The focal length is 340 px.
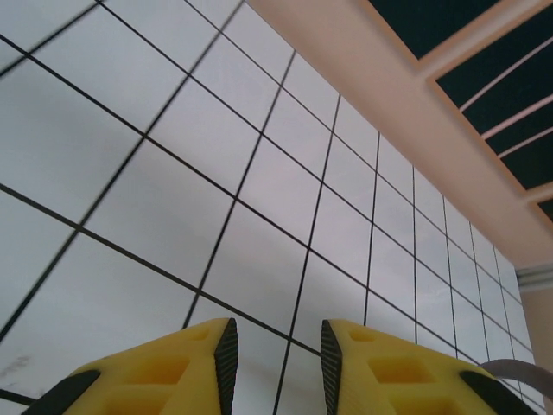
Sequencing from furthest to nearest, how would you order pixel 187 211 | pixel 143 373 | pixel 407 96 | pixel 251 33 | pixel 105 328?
pixel 407 96, pixel 251 33, pixel 187 211, pixel 105 328, pixel 143 373

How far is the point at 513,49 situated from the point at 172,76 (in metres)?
0.46

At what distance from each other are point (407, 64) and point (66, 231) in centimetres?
50.2

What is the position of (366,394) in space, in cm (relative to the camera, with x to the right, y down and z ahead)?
(1.5, 3.1, 5.7)

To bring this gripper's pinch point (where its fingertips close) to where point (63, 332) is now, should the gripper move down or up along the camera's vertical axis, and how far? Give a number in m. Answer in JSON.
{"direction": "down", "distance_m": 0.041}

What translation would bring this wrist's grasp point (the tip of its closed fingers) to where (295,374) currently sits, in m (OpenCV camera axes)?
(0.016, 0.112, 0.208)

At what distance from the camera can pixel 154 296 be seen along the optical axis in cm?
25.0

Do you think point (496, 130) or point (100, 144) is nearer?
point (100, 144)

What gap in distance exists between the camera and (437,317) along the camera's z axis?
48.9 centimetres

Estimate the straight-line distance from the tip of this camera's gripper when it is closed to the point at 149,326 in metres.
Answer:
0.18

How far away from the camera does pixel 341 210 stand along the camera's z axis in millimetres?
436

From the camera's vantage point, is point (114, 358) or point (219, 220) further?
point (219, 220)

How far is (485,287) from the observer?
0.64 meters

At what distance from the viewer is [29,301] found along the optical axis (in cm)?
20.3

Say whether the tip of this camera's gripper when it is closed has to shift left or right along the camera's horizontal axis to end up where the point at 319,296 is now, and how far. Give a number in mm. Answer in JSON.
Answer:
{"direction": "right", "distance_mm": 45}

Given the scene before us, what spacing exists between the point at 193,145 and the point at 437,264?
1.423 ft

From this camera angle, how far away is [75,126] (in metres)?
0.26

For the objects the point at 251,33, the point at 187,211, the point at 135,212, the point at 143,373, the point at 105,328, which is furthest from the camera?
the point at 251,33

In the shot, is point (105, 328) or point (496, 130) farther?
point (496, 130)

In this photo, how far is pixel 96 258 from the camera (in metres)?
0.23

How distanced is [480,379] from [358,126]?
1.715 feet

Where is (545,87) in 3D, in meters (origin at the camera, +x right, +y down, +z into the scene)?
(0.396, -0.178, 0.495)

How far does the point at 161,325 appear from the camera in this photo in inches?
9.65

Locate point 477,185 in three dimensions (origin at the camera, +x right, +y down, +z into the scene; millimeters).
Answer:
(392, -47, 657)

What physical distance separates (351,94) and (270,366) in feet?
1.45

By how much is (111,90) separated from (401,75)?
425 millimetres

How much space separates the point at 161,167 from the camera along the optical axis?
0.965ft
